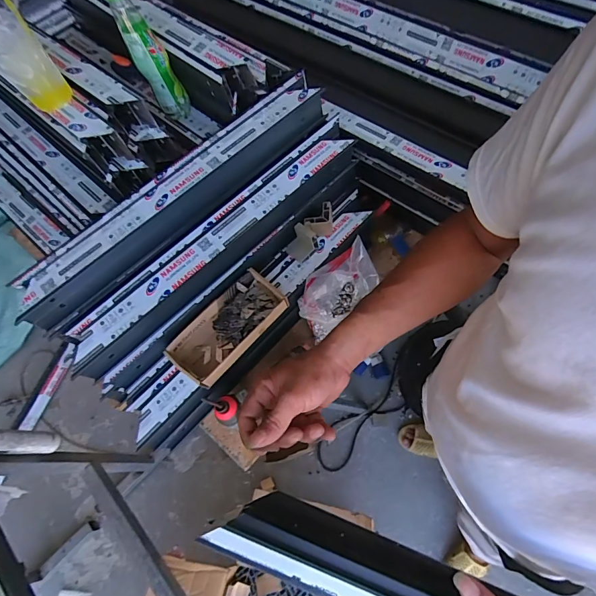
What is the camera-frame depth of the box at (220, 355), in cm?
64.7
